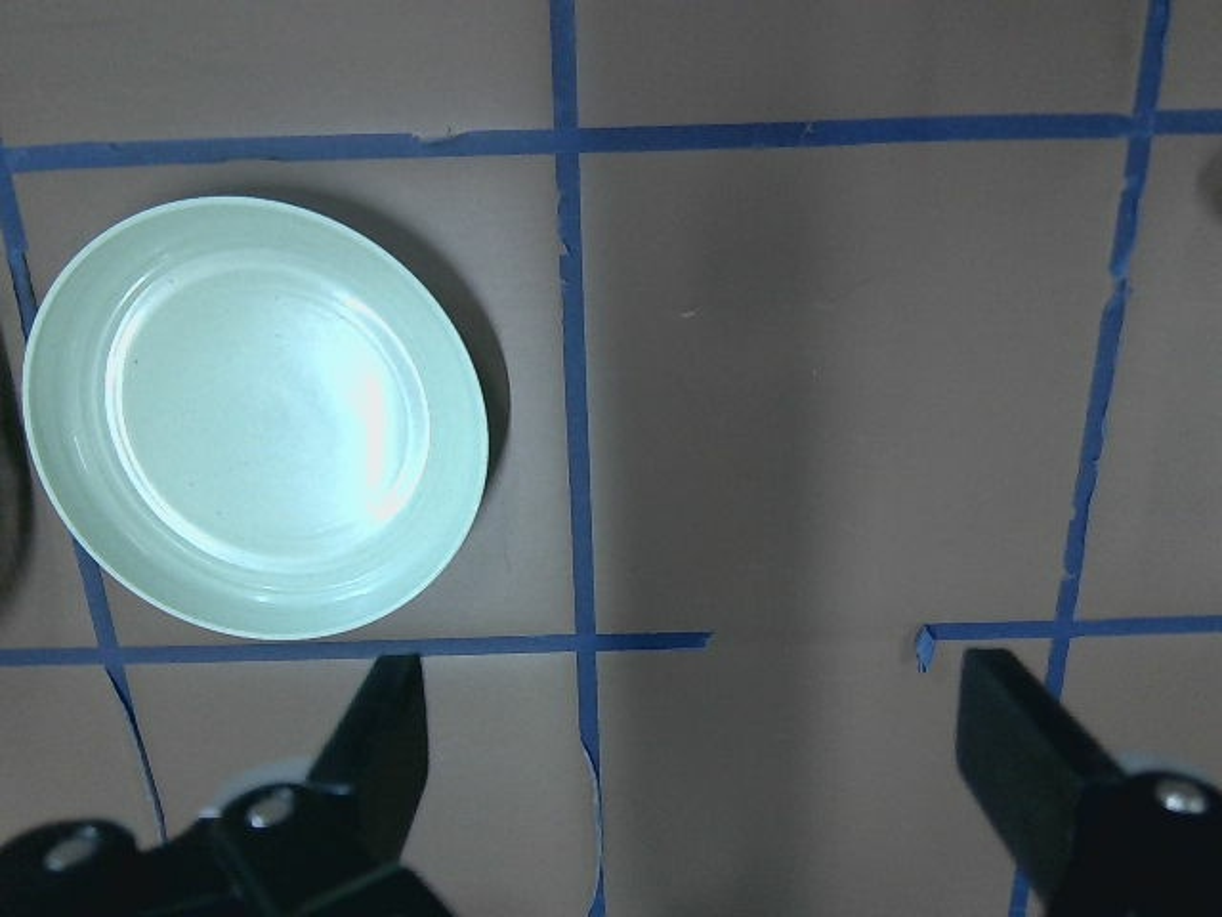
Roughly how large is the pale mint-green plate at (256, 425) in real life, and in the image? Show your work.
Actual size ≈ 19.6 cm
Edge pixels: (25, 417), (484, 417)
Size in pixels = 484 - 25 = 459 px
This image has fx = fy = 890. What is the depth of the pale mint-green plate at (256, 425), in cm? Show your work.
Distance = focal length × actual size / size in pixels = 890 × 19.6 / 459 = 38.0 cm
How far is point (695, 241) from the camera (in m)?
0.383
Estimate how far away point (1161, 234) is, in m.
0.384
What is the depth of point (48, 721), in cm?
46.0
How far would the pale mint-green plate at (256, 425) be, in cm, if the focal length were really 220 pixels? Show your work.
Distance = focal length × actual size / size in pixels = 220 × 19.6 / 459 = 9.4 cm
